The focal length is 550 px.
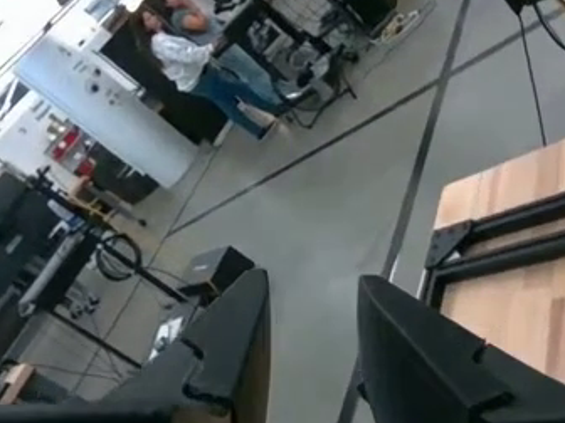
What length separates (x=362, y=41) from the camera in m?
4.42

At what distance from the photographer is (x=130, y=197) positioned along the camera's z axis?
5.77 metres

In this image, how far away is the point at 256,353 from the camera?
0.08 m

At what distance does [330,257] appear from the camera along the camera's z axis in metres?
2.79

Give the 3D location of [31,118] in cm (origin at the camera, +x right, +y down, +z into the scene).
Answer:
(-237.4, -88.2, 503.8)

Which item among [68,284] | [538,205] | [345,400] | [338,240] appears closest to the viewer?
[538,205]

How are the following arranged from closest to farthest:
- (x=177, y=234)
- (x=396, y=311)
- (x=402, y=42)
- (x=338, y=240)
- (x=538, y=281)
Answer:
(x=396, y=311), (x=538, y=281), (x=338, y=240), (x=402, y=42), (x=177, y=234)

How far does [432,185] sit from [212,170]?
3.34m

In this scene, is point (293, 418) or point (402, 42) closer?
point (293, 418)

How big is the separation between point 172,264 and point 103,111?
1.80 metres

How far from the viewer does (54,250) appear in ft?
10.12

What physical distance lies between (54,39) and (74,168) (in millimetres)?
1235

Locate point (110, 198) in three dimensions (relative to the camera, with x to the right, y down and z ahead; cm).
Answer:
(-180.1, -13.3, 563.2)

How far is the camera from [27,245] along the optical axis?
3001 millimetres

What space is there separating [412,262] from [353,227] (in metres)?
0.59

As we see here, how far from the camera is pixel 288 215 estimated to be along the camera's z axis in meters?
3.53

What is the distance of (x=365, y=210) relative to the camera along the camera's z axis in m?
2.81

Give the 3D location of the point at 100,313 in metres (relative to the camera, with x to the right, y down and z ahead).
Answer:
(-1.657, 0.921, 4.904)

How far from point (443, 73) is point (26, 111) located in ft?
12.61

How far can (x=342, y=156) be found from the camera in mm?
3442

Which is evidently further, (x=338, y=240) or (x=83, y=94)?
(x=83, y=94)

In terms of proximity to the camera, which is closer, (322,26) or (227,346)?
(227,346)

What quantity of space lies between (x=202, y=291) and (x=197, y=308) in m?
0.11
